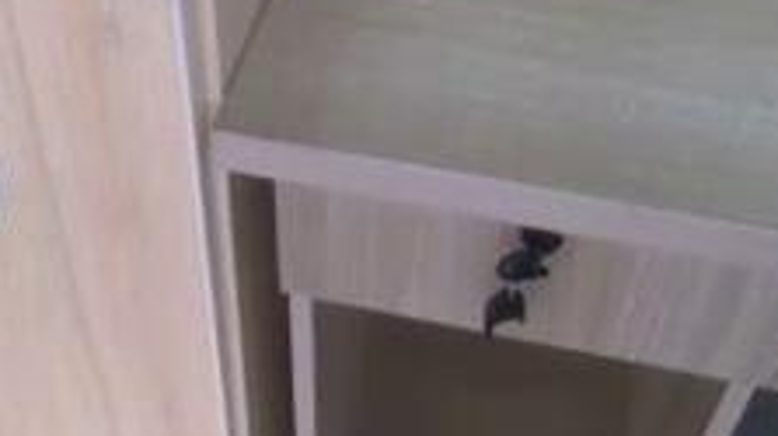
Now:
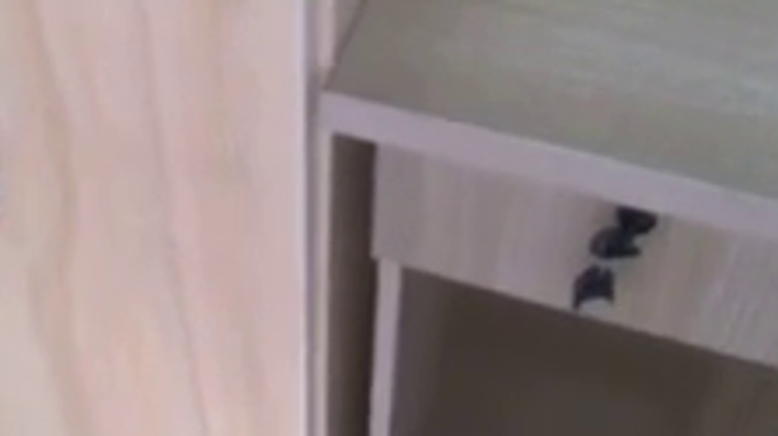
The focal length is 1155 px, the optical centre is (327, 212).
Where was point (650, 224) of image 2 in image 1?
[556, 245]
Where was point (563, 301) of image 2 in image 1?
[476, 324]
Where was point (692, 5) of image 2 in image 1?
[585, 15]
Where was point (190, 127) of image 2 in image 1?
[80, 173]
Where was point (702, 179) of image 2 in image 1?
[604, 196]
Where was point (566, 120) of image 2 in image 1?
[464, 143]
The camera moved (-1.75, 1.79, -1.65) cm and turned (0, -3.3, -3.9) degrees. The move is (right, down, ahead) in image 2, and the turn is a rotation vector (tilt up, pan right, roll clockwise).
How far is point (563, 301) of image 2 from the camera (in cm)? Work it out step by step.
In image 1: (476, 324)
Lens distortion: small
With the camera's turn undone = (476, 324) rotated by (0, 3.3, 3.9) degrees = (536, 337)
Disparity in y = 337 - 301 = 36 px
Pixels from centre = 337 - 212 = 125 px
Depth = (focal length · move down - pixels from centre · move ahead) / disparity = (1155 · 1.79 - 125 · (-1.65)) / 36 = (2067.45 - (-206.25)) / 36 = 2273.7 / 36 = 63.2 cm
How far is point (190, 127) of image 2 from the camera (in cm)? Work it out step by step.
In image 1: (80, 173)
Lens distortion: small
With the camera's turn undone = (80, 173) rotated by (0, 3.3, 3.9) degrees = (152, 159)
Disparity in x = 152 - 190 = -38 px
Pixels from centre = 152 - 327 = -175 px
Depth = (focal length · move right - pixels from centre · move ahead) / disparity = (1155 · (-1.75) - (-175) · (-1.65)) / (-38) = (-2021.25 - 288.75) / (-38) = -2310 / (-38) = 60.8 cm
